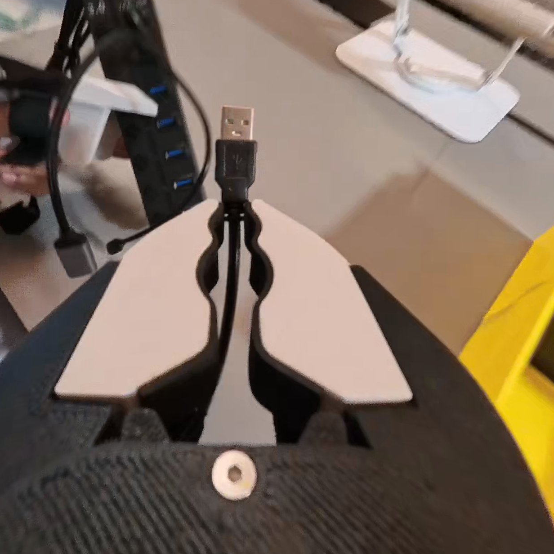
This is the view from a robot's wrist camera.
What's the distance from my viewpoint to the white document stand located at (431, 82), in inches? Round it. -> Around 19 in
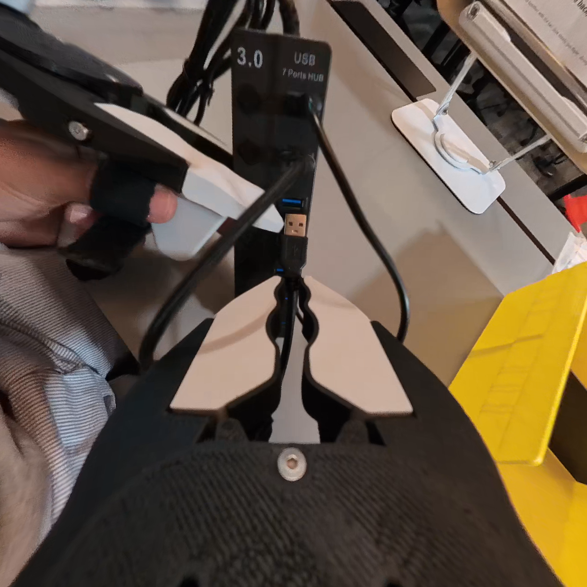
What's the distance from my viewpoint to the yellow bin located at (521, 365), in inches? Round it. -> Around 8 in
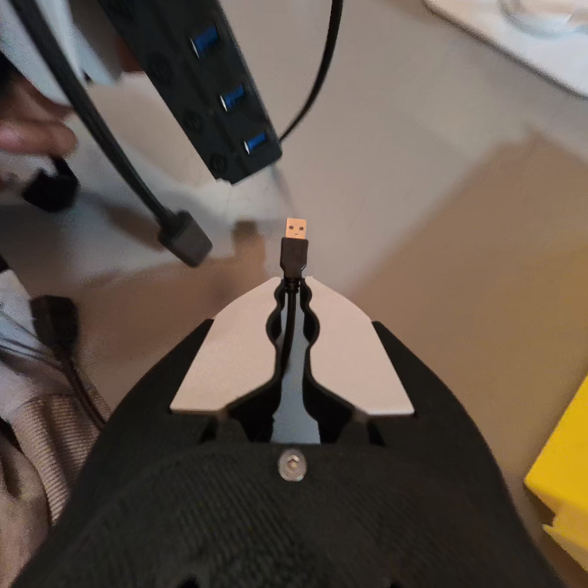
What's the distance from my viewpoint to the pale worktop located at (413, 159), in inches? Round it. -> Around 8 in
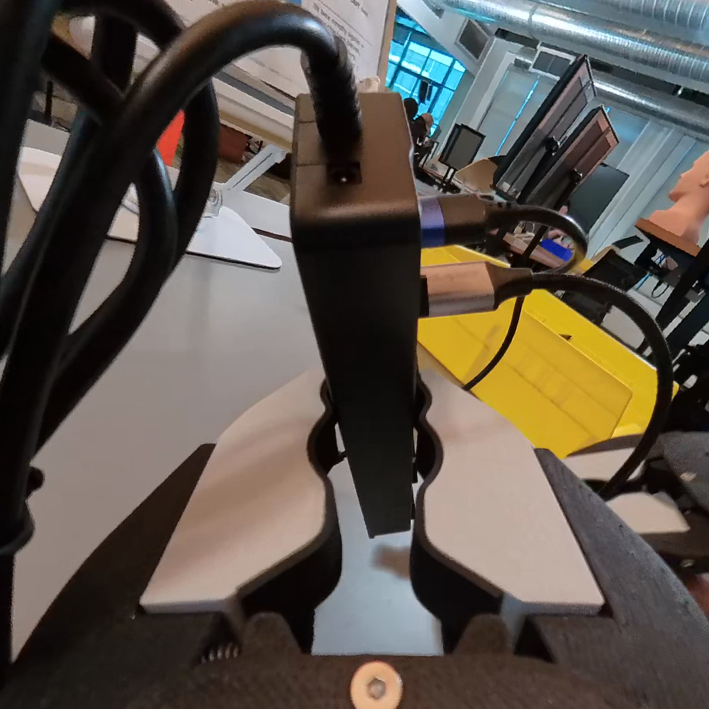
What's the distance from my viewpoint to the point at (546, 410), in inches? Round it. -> Around 15 in
